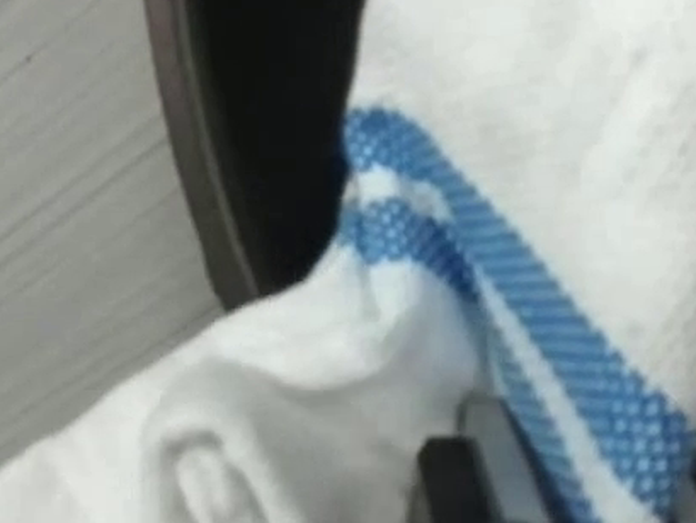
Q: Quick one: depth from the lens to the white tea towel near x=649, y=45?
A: The distance from the camera to the white tea towel near x=649, y=45 comes out to 14.8 cm.
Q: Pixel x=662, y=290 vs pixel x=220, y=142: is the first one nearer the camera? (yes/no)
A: Yes.
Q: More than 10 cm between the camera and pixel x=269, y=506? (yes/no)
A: Yes.
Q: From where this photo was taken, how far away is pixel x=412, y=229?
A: Pixel x=412, y=229 has a depth from the camera of 16.4 cm.
